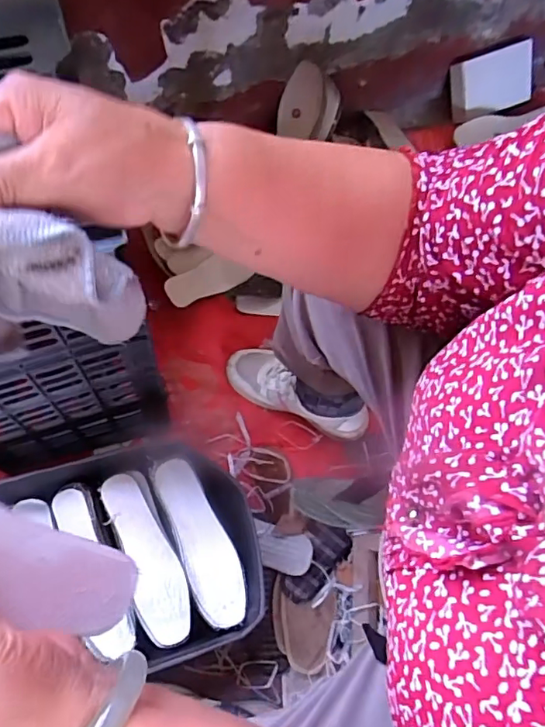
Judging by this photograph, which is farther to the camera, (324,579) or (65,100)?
(324,579)

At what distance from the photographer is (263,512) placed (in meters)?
0.776

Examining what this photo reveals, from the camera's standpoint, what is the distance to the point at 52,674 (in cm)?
20.6

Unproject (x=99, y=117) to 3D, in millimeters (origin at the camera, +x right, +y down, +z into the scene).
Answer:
(-81, -111, 242)

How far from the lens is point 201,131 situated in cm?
27.5

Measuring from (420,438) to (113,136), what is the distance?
9.68 inches

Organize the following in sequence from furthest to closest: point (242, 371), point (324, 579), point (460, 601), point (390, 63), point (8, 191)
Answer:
point (390, 63) > point (242, 371) > point (324, 579) > point (460, 601) > point (8, 191)

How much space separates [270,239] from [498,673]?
250 mm

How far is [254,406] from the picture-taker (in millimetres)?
866

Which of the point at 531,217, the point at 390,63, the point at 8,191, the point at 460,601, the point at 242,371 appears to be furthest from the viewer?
the point at 390,63

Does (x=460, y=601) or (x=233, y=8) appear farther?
(x=233, y=8)

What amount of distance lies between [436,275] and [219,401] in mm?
553

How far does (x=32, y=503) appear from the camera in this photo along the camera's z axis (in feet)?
2.155

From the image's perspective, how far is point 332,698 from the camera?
38.3 cm

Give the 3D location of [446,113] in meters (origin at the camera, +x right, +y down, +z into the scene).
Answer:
(0.350, -0.509, 1.207)

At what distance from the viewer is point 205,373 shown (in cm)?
87.5

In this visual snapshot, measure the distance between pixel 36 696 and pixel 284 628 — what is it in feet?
1.841

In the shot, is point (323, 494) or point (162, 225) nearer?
point (162, 225)

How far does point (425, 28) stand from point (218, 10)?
414 mm

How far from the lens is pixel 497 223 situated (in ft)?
1.011

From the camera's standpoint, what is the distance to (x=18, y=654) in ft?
0.646

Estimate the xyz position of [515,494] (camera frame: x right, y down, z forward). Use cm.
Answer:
(10.8, 6.1, 24.5)

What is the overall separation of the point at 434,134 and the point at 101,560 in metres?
1.105
